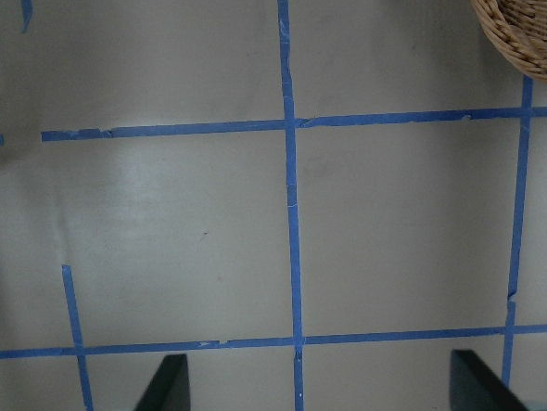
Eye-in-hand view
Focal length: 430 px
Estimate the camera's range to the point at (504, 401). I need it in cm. about 11.0 cm
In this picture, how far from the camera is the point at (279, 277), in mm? about 463 mm
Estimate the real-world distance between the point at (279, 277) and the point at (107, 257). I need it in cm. about 18.5 cm
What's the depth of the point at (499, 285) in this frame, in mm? about 460 mm
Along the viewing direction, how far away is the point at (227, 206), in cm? about 44.7 cm
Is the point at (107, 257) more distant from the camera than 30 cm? yes
